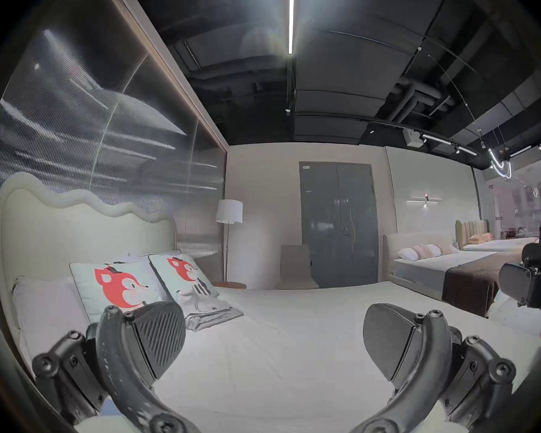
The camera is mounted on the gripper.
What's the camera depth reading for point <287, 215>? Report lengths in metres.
roughly 2.99 metres
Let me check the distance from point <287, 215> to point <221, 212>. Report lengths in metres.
roughly 1.20 metres
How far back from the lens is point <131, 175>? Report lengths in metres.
roughly 1.01 metres
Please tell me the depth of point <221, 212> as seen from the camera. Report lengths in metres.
roughly 2.25 metres
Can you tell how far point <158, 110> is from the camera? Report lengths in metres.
roughly 1.23 metres
